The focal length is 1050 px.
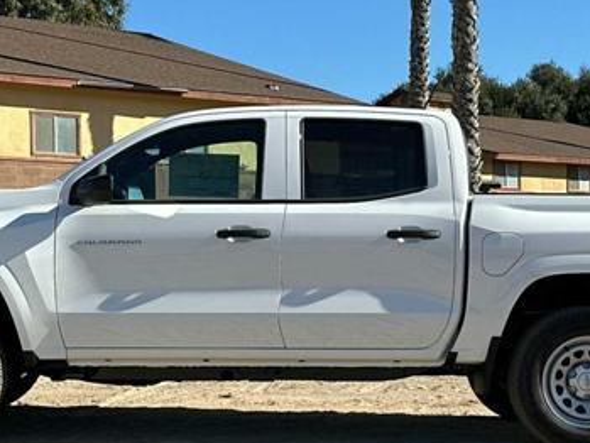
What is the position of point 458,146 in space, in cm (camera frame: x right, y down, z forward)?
(103, -47, 665)

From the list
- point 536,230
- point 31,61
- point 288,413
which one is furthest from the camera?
point 31,61

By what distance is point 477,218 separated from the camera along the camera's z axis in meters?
6.36

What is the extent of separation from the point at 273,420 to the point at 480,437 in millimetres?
1590

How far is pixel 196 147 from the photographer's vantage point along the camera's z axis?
6648 mm

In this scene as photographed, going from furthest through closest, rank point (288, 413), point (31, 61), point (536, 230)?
point (31, 61)
point (288, 413)
point (536, 230)

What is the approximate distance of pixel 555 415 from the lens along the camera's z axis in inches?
251

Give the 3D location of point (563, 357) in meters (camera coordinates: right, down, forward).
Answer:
(1.64, 0.83, 6.39)

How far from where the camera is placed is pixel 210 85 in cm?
2423

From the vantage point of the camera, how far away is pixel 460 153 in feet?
21.7

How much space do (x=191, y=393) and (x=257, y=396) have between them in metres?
0.61

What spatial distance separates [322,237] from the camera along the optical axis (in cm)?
634

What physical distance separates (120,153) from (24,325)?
47.8 inches

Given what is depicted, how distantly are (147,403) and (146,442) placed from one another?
1.69 m

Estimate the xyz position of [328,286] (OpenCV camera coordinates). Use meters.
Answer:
(0.20, 0.39, 6.34)

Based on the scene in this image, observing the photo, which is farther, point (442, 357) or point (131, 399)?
point (131, 399)

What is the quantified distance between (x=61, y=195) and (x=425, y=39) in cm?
1438

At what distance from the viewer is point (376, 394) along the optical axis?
900 cm

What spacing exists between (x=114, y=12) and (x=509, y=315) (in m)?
39.7

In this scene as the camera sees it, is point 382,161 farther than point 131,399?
No

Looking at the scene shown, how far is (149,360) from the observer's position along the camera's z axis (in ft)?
21.2

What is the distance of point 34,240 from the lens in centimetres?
643

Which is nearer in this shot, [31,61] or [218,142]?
[218,142]
